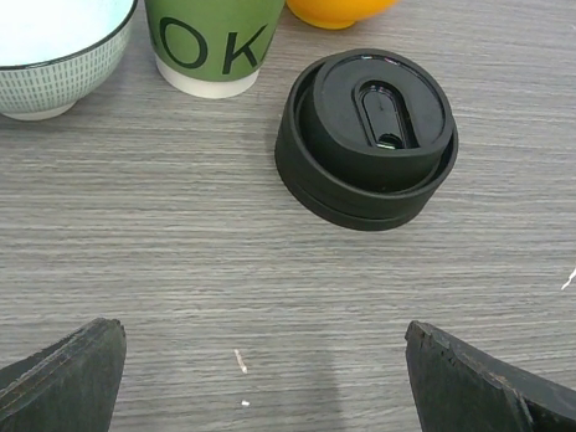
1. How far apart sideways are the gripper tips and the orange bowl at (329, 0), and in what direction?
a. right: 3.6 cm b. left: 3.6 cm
a
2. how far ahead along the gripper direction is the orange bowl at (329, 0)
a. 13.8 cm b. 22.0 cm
b
